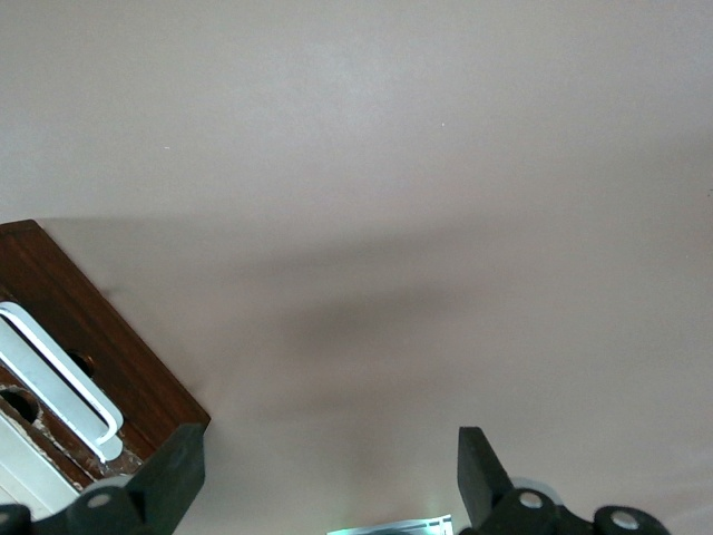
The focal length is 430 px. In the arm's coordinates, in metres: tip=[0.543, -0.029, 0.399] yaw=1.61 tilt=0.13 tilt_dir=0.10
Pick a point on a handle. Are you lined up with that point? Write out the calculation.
Handle: at (56, 378)
Going straight down, the gripper lands at: (345, 221)
Gap right in the image ≈ -0.291 m
Gap up in the image ≈ -0.127 m
Image right, in the arm's axes = (cos(yaw), sin(yaw)) = (cos(1.61), sin(1.61)) = (-0.039, 0.999)
Image up, in the arm's axes = (-sin(yaw), cos(yaw)) = (-0.999, -0.039)
Move = gap right × image right + gap up × image up = -0.291 × (-0.039, 0.999) + (-0.127) × (-0.999, -0.039) = (0.138, -0.286) m
Target = tip + move = (0.543, -0.029) + (0.138, -0.286) = (0.681, -0.315) m
Distance to move = √(0.138² + (-0.286)²) = 0.318 m
Lined up (within 0.02 m)? 0.318 ≥ 0.02, so no
